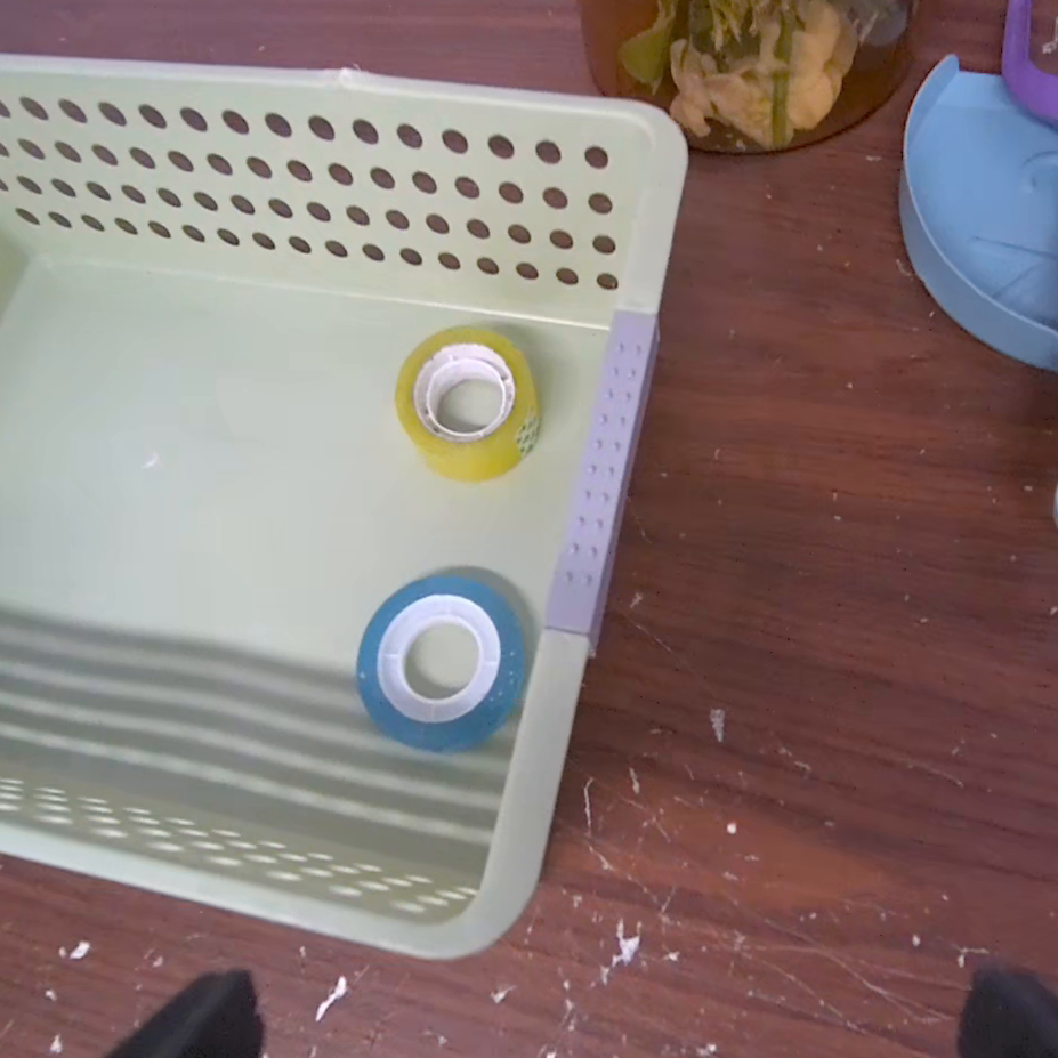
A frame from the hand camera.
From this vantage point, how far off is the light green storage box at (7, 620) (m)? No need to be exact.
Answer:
Looks like 0.29 meters.
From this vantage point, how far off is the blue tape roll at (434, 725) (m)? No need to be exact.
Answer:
Looks like 0.25 meters.
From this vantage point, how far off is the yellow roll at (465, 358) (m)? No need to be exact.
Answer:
Looks like 0.28 meters.
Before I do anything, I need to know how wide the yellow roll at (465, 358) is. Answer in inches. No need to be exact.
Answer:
roughly 2 inches
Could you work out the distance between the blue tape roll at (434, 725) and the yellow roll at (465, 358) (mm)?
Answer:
approx 123 millimeters
